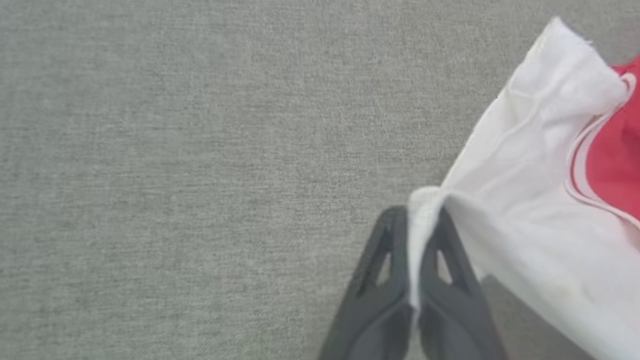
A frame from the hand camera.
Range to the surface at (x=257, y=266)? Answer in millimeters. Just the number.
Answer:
191
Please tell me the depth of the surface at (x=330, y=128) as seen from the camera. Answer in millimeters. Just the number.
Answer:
218
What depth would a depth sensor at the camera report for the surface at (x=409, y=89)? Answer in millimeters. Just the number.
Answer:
231
